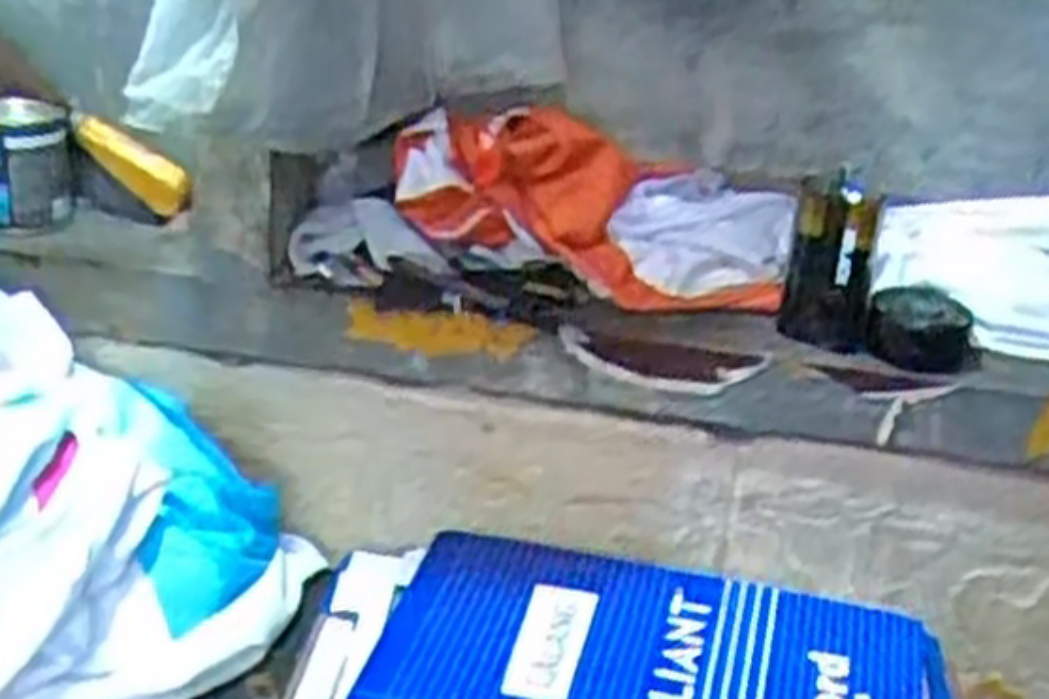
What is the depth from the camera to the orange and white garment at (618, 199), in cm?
79.5
